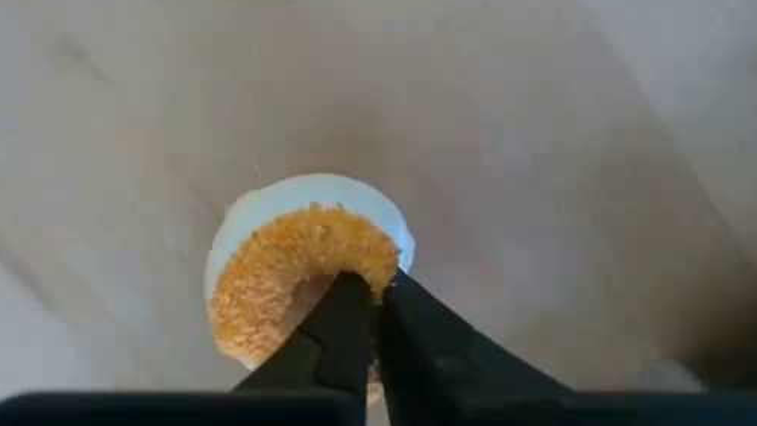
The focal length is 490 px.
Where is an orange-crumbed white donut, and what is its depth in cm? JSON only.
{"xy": [319, 240], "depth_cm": 9.8}
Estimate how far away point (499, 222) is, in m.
0.122
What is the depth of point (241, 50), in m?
0.117
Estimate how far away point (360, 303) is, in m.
0.082
